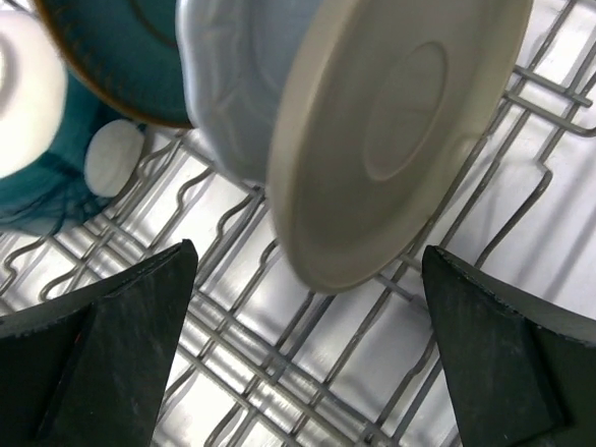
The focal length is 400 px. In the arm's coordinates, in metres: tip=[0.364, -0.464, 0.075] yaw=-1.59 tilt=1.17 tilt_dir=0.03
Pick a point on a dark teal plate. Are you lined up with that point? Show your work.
Dark teal plate: at (105, 8)
Going straight down, the gripper lands at: (308, 252)
Offset right in the image ≈ -0.079 m
Offset up in the image ≈ 0.092 m
Image right, in the arm's axes = (cos(yaw), sin(yaw)) = (cos(-1.59), sin(-1.59)) = (-0.019, -1.000)
Image up, in the arm's axes = (-sin(yaw), cos(yaw)) = (1.000, -0.019)
Move = offset right · image right + offset up · image up = -0.079 · (-0.019, -1.000) + 0.092 · (1.000, -0.019) = (0.094, 0.077) m
New position = tip + move = (0.364, -0.464) + (0.094, 0.077) = (0.458, -0.387) m
Distance to move = √(0.094² + 0.077²) = 0.122 m
Lined up (within 0.02 m)? 0.122 ≥ 0.02, so no
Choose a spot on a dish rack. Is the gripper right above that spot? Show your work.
Dish rack: at (281, 365)
Going straight down, the gripper lands at: (308, 252)
Offset right in the image ≈ -0.021 m
Offset up in the image ≈ -0.045 m
Image right, in the arm's axes = (cos(yaw), sin(yaw)) = (cos(-1.59), sin(-1.59)) = (-0.019, -1.000)
Image up, in the arm's axes = (-sin(yaw), cos(yaw)) = (1.000, -0.019)
Move = offset right · image right + offset up · image up = -0.021 · (-0.019, -1.000) + (-0.045) · (1.000, -0.019) = (-0.045, 0.022) m
New position = tip + move = (0.364, -0.464) + (-0.045, 0.022) = (0.319, -0.442) m
Distance to move = √((-0.045)² + 0.022²) = 0.050 m
Lined up (within 0.02 m)? 0.050 ≥ 0.02, so no
